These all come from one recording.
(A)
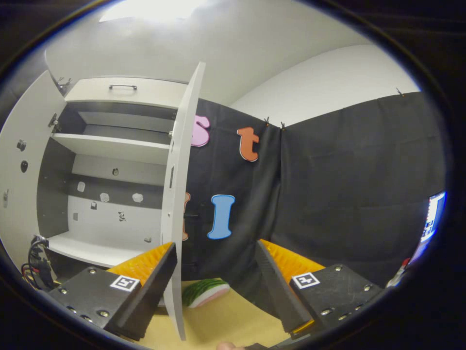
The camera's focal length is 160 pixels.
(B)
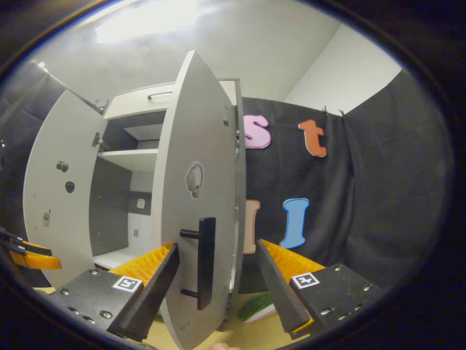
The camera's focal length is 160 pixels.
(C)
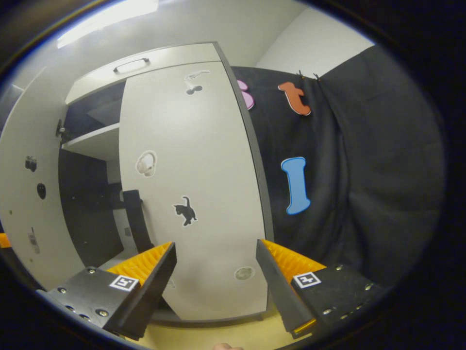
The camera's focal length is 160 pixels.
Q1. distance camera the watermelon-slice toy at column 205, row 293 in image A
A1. about 0.645 meters

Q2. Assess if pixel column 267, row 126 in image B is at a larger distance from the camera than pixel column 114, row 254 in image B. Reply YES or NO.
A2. YES

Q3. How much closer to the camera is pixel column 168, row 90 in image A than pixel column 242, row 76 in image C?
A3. 0.281 meters

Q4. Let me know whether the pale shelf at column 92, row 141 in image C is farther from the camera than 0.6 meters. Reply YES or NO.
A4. NO

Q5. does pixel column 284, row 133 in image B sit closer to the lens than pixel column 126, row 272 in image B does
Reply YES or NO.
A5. NO

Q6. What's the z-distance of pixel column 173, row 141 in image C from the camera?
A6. about 0.256 meters

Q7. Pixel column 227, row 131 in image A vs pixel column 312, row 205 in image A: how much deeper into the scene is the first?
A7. about 0.140 meters

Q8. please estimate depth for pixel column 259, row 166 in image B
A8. about 0.789 meters

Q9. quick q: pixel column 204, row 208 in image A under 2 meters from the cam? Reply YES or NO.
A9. YES

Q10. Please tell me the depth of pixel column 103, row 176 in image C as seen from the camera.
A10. about 0.436 meters

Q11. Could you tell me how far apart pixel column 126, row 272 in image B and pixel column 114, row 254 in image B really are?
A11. about 0.580 meters

